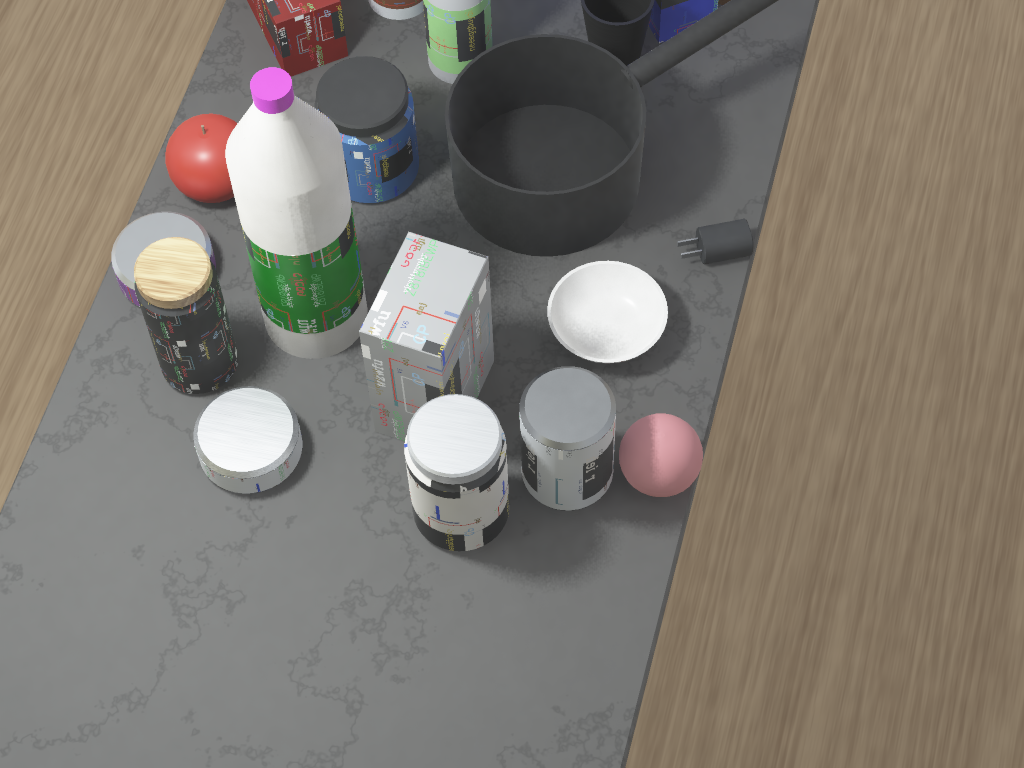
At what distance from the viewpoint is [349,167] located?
1.740 m

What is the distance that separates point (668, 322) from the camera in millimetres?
1720

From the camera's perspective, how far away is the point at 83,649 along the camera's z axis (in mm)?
1581

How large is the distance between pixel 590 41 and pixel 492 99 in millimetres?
109

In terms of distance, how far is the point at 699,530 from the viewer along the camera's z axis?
2631 millimetres

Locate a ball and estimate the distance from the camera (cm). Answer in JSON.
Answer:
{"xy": [660, 455], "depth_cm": 158.5}

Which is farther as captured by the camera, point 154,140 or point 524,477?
point 154,140

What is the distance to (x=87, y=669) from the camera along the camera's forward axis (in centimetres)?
157.2

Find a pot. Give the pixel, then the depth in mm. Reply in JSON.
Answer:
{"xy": [559, 134], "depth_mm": 1817}

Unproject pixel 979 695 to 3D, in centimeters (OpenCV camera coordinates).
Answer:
(57.6, 38.4, 250.9)

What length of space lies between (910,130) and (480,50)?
4.196ft

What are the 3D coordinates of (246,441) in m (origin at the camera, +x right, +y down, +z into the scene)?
(-0.213, 0.046, 1.631)

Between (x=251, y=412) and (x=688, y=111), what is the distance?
494 millimetres

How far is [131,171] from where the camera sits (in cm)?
293.9

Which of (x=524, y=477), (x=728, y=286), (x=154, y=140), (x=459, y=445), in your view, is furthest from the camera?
(x=154, y=140)

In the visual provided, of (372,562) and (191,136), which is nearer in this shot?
(372,562)

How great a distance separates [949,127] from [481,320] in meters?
1.523

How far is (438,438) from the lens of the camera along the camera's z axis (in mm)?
1522

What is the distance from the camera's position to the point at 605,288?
1.728 meters
